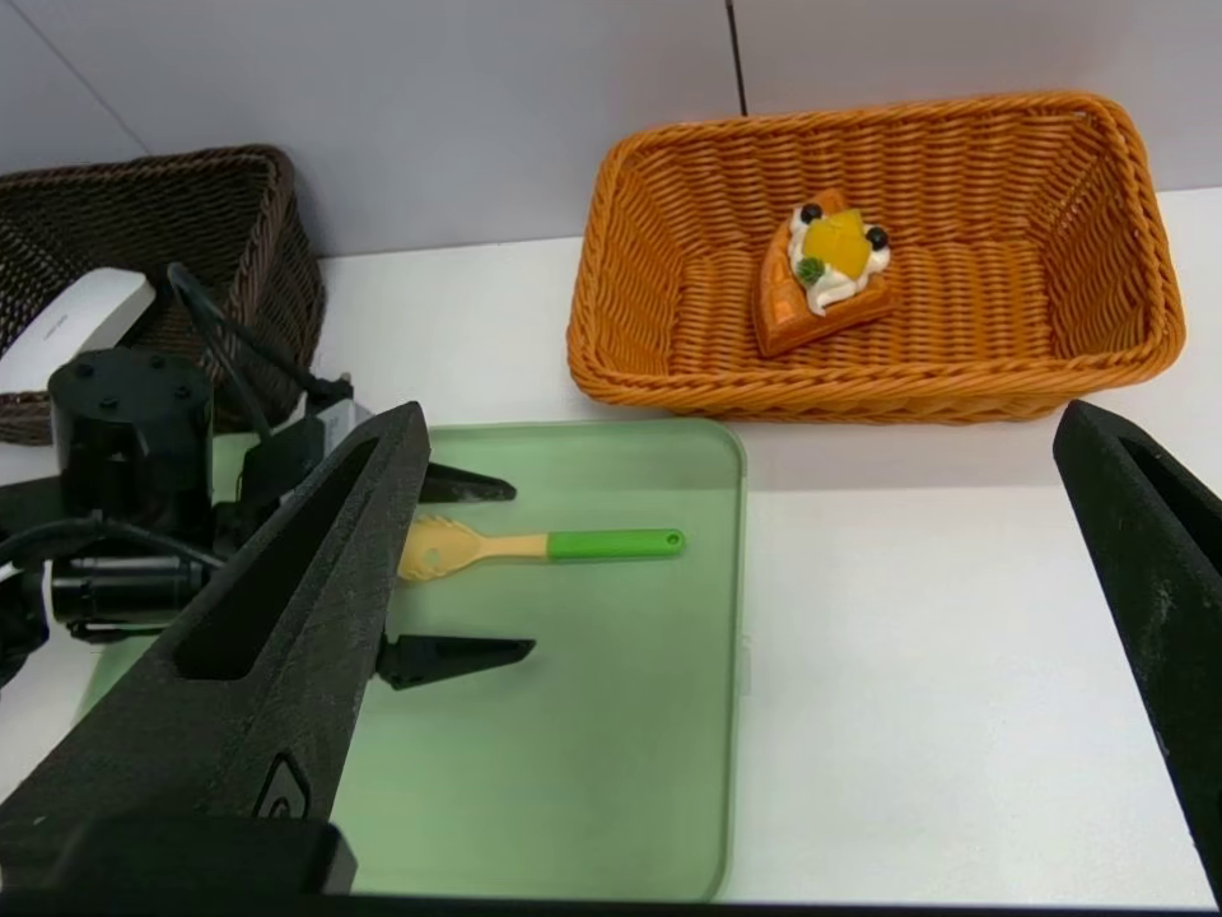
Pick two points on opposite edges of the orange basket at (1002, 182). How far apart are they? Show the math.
Actual size ≈ 29.5 cm
Edge pixels: (575, 296), (1166, 243)
Size in pixels = √((1166 − 575)² + (296 − 243)²) = 593 px
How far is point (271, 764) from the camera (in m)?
0.072
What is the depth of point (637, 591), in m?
0.450
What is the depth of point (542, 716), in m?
0.427
